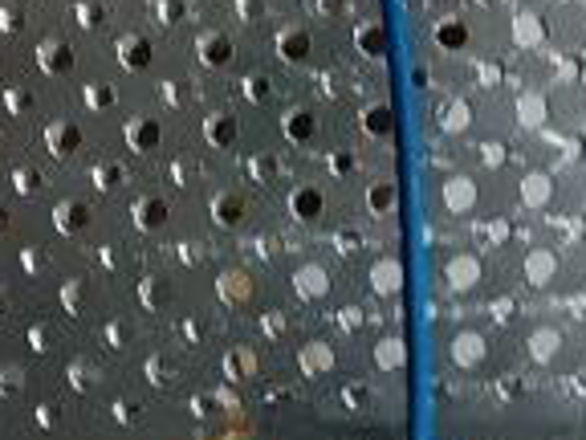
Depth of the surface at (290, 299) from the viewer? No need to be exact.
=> 12 inches, roughly.
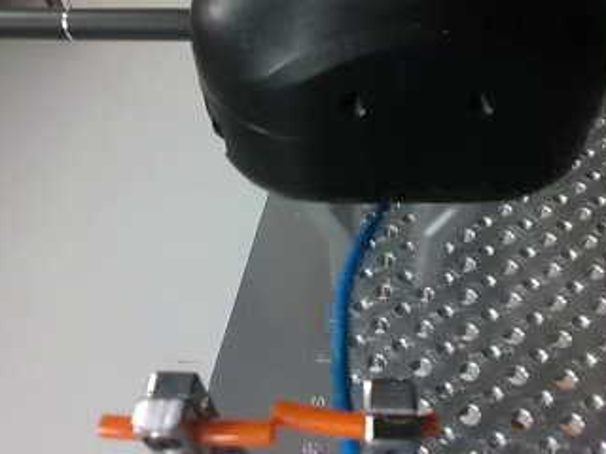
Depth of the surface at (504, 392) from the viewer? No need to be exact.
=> 9 inches, roughly.
